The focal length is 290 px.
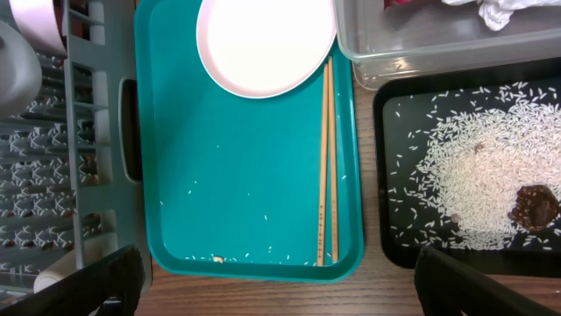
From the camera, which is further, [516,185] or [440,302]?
[516,185]

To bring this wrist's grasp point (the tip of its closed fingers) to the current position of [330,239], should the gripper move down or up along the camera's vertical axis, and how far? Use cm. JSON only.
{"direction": "down", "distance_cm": 6.2}

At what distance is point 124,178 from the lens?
39.8 centimetres

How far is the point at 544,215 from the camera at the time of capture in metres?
0.27

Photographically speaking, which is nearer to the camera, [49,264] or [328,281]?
[328,281]

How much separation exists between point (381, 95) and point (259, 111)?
149 mm

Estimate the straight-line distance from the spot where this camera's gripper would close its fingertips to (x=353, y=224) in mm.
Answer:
246

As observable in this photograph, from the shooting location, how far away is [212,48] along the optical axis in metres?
0.38

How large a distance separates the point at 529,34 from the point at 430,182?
155 millimetres

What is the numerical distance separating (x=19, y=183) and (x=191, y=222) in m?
0.35

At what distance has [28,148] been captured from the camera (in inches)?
19.27

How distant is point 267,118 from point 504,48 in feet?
0.79

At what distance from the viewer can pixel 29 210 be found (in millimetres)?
490

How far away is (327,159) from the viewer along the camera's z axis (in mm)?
337

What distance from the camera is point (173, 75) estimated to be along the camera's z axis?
1.341 feet

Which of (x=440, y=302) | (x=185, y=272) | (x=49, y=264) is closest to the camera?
(x=440, y=302)

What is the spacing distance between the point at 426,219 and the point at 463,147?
83mm

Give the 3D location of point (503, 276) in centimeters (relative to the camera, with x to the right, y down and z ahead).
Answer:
(22.6, 11.9, 28.2)

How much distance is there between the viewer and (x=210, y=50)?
38.4cm

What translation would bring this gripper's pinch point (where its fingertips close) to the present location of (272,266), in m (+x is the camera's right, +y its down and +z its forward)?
(-0.007, 0.104, 0.265)

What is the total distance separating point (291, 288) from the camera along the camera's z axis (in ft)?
1.17

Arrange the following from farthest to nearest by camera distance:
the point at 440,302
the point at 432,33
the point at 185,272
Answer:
1. the point at 185,272
2. the point at 432,33
3. the point at 440,302

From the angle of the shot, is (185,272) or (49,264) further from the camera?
(49,264)

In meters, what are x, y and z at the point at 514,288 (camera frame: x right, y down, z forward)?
(0.235, 0.130, 0.280)

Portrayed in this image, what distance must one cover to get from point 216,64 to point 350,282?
0.32m

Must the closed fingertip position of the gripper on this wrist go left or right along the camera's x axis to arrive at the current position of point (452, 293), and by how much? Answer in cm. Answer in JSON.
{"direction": "right", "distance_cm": 4.7}

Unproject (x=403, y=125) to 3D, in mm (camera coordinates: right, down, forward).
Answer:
(137, -34, 310)
